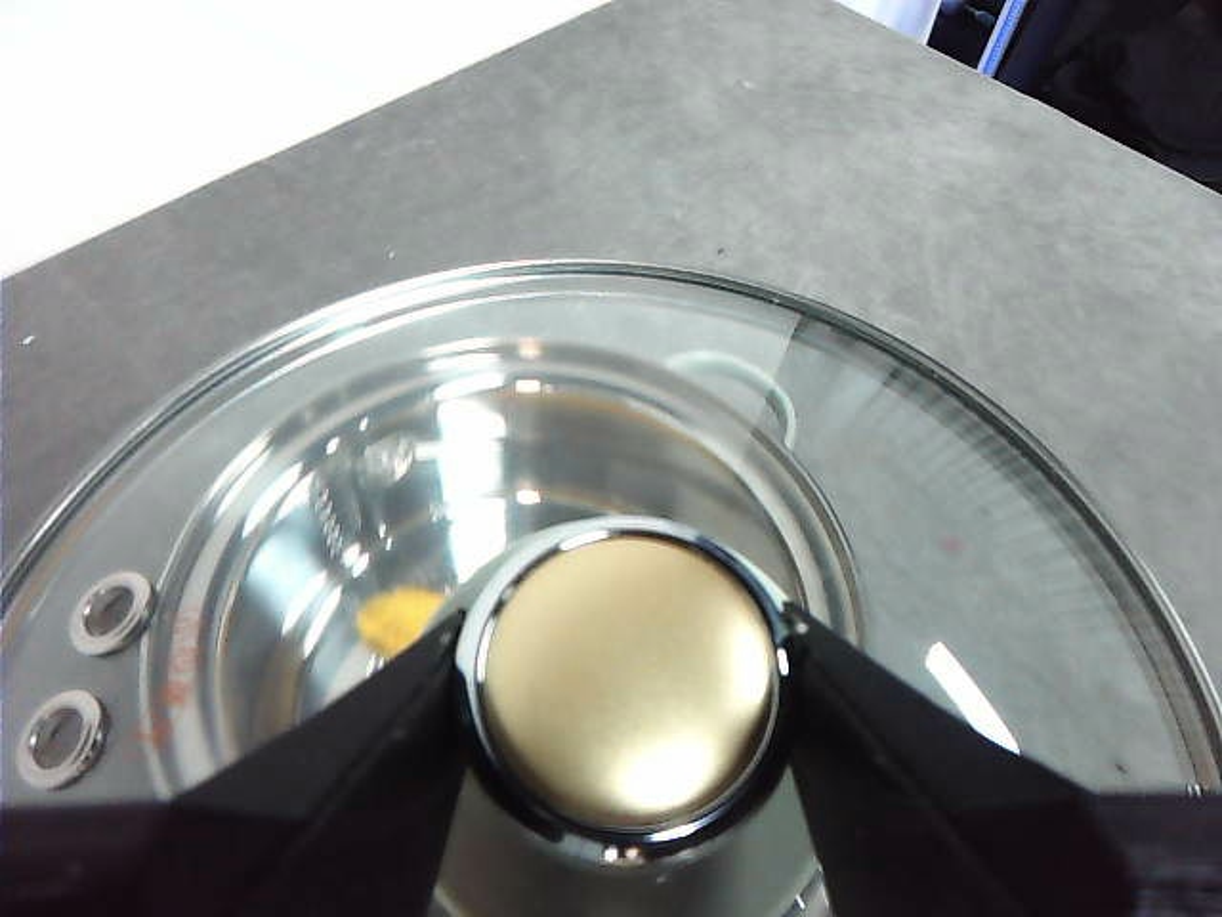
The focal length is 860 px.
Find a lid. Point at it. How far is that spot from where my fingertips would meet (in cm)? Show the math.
Where the fingertips would meet: at (624, 635), depth ≈ 13.3 cm
Lid: at (287, 524), depth ≈ 22.3 cm
Ahead = object depth − fingertip depth = 22.3 − 13.3 = 9.0 cm
Right of the fingertips ≈ -8.6 cm
Down from the fingertips ≈ -1.0 cm
Straight-line distance = √(ahead² + right² + down²) = √(9.0² + (-8.6)² + (-1.0)²) = 12.5 cm
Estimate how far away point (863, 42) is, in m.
0.822
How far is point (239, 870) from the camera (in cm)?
6.3
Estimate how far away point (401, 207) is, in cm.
62.4
